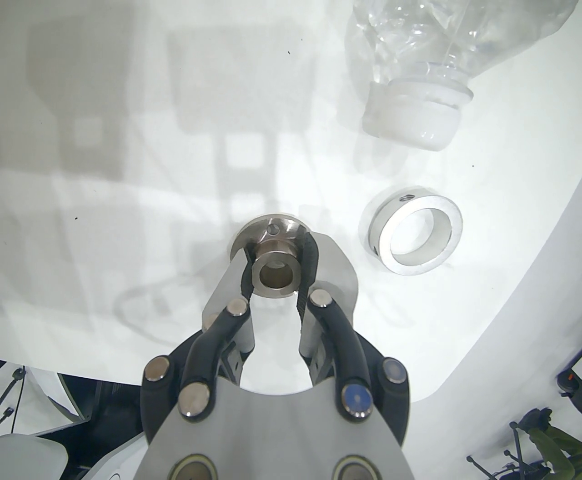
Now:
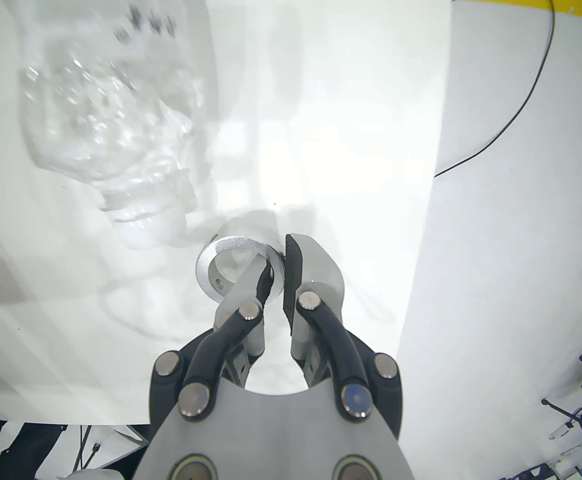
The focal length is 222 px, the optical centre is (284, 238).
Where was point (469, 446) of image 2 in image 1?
out of view
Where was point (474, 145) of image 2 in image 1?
hidden
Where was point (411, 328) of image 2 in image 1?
hidden
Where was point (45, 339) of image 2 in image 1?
[116, 244]
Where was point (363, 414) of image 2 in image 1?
on the gripper
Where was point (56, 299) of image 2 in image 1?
[174, 194]
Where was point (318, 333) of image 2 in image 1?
on the gripper
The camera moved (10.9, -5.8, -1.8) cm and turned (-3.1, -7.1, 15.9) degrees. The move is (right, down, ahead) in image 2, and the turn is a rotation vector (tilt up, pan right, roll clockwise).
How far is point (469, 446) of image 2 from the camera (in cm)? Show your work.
Match in image 1: out of view, so can't triangulate
Depth ~ 137.3 cm
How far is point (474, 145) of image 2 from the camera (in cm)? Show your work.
Match in image 1: hidden, so can't triangulate
Depth ~ 64.8 cm
